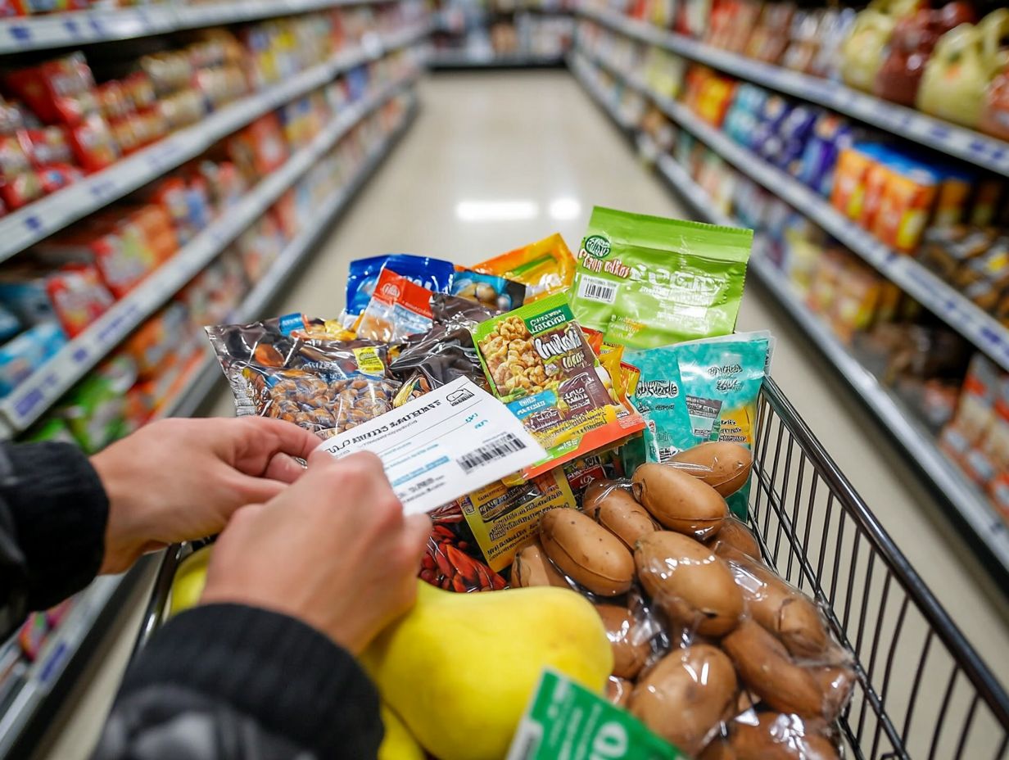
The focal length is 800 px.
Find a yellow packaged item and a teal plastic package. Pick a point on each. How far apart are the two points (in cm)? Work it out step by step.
Yellow packaged item: pixel (513, 513), depth ≈ 65.5 cm
Teal plastic package: pixel (726, 391), depth ≈ 70.6 cm
Offset in the image plane ≈ 21.3 cm
Depth offset = 70.6 - 65.5 = 5.1 cm
Total distance = √(offset in the image plane² + depth offset²) = √(21.3² + 5.1²) = 21.9 cm
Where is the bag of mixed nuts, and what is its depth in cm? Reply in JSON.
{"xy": [304, 374], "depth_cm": 70.9}
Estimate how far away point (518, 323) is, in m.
0.686
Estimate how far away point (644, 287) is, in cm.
77.3
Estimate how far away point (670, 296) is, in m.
0.769
